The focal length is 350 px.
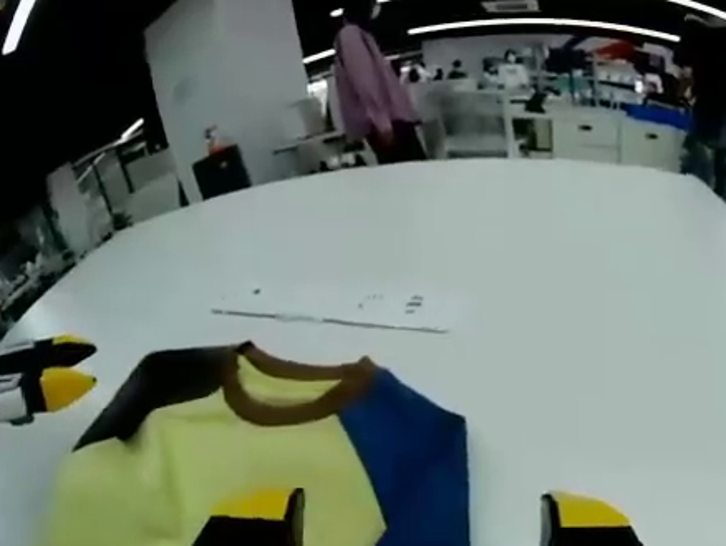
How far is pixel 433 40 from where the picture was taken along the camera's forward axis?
490.7 cm

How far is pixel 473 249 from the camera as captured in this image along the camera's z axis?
365mm

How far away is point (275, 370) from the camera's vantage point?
0.872 ft

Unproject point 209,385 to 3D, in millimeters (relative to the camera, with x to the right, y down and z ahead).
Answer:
(-132, 89, 267)

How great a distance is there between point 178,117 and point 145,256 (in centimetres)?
257.3

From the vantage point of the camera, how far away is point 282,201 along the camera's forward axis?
0.770 m

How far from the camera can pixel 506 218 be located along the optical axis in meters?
0.417

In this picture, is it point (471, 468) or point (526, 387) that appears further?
point (526, 387)

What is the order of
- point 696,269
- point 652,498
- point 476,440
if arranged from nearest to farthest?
point 652,498, point 476,440, point 696,269

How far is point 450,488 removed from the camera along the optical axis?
0.146 meters

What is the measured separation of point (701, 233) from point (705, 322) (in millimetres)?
203

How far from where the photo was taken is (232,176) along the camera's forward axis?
2.474 meters

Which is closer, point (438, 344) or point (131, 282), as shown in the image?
point (438, 344)

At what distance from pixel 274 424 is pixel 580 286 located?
27.3cm

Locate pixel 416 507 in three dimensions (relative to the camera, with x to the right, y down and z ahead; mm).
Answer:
(23, 113, 142)

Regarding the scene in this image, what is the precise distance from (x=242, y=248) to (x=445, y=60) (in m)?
5.869

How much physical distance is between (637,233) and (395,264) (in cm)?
28.9

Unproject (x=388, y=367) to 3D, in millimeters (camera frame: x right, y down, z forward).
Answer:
(18, 68, 245)

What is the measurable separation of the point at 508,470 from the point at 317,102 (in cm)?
264.2

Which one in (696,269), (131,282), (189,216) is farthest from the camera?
(189,216)

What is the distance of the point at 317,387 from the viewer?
0.239m

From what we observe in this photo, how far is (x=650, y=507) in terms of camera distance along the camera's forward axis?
100 mm

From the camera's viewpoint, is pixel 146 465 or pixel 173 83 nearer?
pixel 146 465
